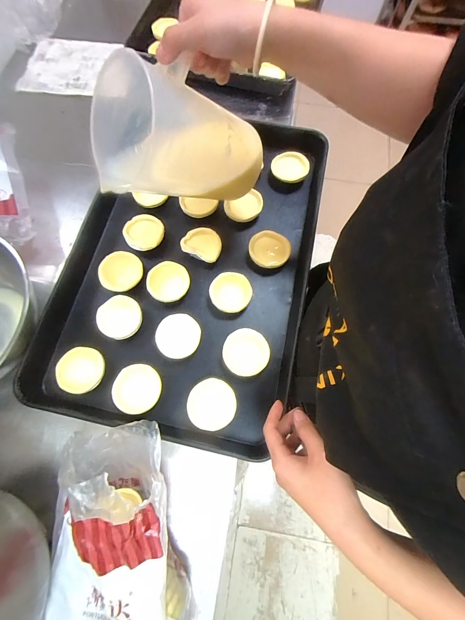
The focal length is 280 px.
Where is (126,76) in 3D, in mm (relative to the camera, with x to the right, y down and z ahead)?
(-122, -270, 329)

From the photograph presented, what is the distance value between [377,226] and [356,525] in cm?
23.7

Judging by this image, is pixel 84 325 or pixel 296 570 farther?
pixel 296 570

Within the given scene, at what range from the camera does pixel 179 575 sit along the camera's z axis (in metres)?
0.357

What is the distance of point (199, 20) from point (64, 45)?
683 millimetres

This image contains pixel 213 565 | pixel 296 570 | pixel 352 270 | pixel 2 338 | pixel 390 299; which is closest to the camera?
pixel 390 299

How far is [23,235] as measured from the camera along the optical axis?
47.7 centimetres

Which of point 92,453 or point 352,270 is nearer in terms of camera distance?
point 352,270

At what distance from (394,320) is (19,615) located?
1.490ft

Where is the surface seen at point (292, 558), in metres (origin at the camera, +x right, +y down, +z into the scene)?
(0.229, 0.958, 1.093)

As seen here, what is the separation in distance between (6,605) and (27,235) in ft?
1.581

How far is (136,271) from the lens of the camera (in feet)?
1.618

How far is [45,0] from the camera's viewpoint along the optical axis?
667 millimetres

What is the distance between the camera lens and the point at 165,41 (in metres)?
0.269

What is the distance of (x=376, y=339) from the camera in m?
0.166

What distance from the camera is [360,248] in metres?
0.194

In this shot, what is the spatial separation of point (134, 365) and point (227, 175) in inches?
12.22

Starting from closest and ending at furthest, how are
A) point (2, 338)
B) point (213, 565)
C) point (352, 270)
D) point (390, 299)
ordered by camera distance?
1. point (390, 299)
2. point (352, 270)
3. point (213, 565)
4. point (2, 338)

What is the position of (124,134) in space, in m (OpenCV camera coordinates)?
(-0.148, -0.239, 0.388)

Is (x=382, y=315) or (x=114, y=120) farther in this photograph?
(x=114, y=120)

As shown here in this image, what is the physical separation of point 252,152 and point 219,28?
5.64 inches

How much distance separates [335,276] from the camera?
236 millimetres

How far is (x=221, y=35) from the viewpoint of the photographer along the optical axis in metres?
0.271
